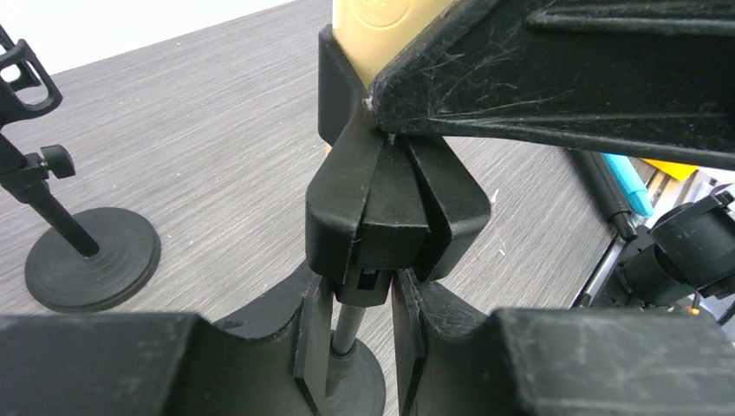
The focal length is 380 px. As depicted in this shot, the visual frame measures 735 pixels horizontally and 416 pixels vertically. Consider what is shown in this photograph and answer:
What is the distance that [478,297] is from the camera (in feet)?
1.367

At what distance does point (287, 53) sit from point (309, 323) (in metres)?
0.628

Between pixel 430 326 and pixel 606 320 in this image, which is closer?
pixel 606 320

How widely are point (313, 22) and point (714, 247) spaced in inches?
26.56

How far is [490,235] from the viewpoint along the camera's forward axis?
1.545 ft

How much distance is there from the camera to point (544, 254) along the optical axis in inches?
18.36

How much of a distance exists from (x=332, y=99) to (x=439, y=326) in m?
0.076

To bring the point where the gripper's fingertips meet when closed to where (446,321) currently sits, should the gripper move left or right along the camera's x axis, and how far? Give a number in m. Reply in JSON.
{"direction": "right", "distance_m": 0.019}

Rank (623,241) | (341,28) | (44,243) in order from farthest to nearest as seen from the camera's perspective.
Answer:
(623,241), (44,243), (341,28)

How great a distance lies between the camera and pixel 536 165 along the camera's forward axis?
562 mm

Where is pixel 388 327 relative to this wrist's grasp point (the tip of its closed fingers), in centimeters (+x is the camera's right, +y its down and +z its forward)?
(2.5, 10.2, 23.2)

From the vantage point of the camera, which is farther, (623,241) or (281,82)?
(281,82)

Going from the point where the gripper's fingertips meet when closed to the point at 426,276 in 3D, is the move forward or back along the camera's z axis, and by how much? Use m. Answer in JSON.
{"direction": "back", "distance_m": 0.062}

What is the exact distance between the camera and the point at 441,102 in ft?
0.263

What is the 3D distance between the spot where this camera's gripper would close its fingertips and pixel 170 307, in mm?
293

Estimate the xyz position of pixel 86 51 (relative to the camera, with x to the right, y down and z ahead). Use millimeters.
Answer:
(-411, -230, 541)

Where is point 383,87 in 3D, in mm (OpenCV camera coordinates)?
(3, -26, 81)

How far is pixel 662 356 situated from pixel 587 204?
575 mm

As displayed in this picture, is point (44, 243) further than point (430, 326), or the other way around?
point (44, 243)

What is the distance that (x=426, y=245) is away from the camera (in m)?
0.085

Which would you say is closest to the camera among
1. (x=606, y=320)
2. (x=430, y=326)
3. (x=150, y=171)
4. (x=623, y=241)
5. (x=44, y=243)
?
(x=606, y=320)

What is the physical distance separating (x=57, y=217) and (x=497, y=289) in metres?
0.429

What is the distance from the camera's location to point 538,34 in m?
0.069

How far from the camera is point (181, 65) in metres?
0.570

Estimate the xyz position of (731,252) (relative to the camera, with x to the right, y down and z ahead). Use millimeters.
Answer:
(326, 39, 332)

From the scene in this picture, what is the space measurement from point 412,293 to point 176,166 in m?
0.444

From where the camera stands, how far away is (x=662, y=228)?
0.370 m
